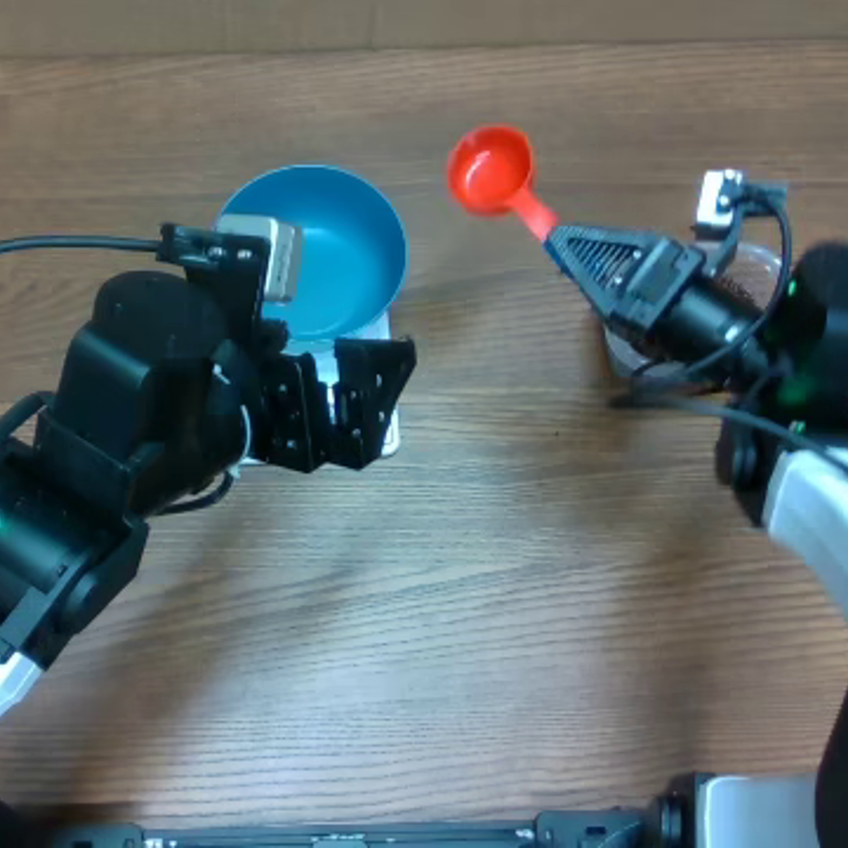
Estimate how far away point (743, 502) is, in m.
0.67
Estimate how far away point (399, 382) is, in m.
0.59
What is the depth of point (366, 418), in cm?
54.6
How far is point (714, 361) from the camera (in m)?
0.71
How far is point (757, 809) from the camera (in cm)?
60.8
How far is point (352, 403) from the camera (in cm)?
54.8
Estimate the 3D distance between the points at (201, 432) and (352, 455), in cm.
8.8
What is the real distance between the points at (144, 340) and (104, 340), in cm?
1.6
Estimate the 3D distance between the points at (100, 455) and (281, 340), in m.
0.23
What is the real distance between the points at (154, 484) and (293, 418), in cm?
8.8
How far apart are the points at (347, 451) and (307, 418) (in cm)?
3.4
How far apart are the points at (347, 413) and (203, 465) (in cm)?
8.1
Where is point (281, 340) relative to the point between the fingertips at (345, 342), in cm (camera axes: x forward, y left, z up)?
2.9, 3.8, 0.4
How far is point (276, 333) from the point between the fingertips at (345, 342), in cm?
4.8
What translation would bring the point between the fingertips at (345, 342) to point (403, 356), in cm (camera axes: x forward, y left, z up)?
-4.9, -2.9, -1.1
